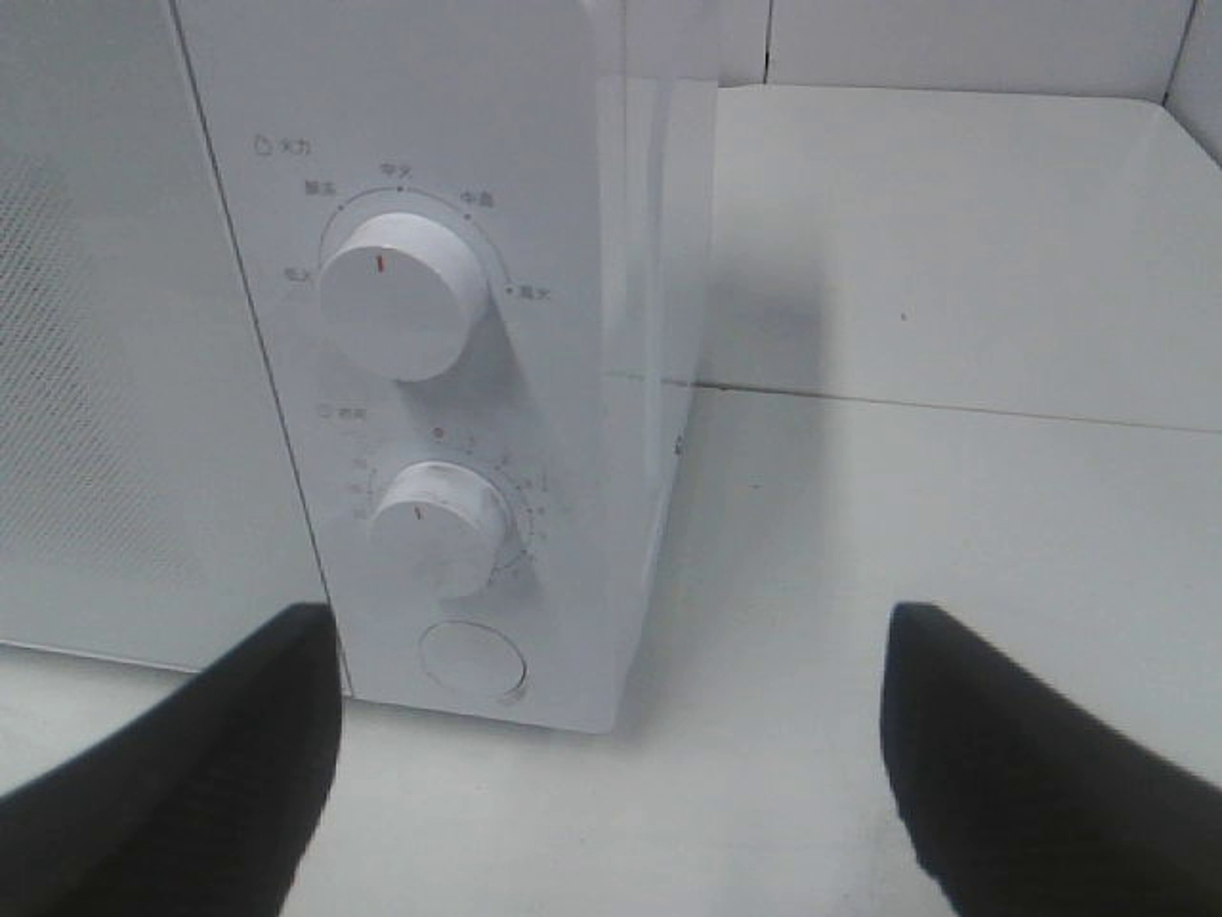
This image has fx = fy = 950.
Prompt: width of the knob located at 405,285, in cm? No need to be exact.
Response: 3 centimeters.

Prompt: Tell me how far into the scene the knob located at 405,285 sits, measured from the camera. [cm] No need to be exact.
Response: 22 centimeters.

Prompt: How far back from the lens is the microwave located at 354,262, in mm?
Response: 214 millimeters.

